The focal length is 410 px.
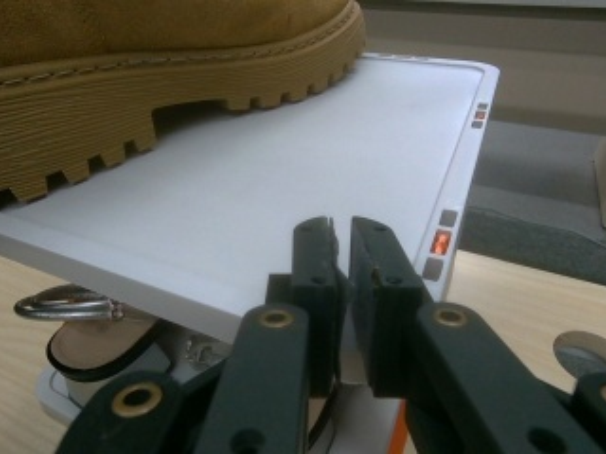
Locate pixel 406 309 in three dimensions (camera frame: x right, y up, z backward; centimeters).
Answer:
(1.8, -1.5, -7.3)

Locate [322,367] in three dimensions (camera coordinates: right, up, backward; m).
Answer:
(0.004, -0.027, -0.077)

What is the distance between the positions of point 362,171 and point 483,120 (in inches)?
2.92

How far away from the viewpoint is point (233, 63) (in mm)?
211

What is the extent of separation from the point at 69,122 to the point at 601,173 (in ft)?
6.722

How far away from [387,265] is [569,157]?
223.7 cm

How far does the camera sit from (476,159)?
0.523ft

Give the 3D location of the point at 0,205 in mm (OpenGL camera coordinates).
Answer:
(-121, 9, -163)

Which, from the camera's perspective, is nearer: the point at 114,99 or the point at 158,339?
the point at 114,99

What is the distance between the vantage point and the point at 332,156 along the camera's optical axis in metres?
0.177

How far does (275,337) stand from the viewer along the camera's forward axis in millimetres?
64

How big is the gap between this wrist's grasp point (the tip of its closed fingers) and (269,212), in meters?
0.030

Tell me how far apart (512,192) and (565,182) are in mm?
266

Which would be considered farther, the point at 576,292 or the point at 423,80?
the point at 576,292

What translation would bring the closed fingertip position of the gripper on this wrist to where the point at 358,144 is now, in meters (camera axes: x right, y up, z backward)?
(0.016, 0.044, -0.072)

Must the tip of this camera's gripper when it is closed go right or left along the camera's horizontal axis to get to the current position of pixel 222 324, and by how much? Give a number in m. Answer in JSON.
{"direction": "left", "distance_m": 0.026}

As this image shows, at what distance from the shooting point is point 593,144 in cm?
199.7

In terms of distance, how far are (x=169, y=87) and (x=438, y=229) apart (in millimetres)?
146

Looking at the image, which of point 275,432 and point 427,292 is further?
point 427,292

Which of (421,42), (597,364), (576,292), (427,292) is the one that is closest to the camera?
(427,292)

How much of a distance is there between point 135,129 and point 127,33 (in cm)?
4.0

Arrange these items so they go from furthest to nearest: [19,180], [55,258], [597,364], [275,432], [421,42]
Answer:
[421,42] > [597,364] > [19,180] > [55,258] > [275,432]

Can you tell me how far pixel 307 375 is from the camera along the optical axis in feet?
0.204

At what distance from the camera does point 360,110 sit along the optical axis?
21.9cm

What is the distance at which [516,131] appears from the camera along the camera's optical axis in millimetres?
2157

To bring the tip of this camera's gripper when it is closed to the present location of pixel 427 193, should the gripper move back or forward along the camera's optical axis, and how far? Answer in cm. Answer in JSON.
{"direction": "forward", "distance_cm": 2.5}

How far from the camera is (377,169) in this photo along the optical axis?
0.165 metres
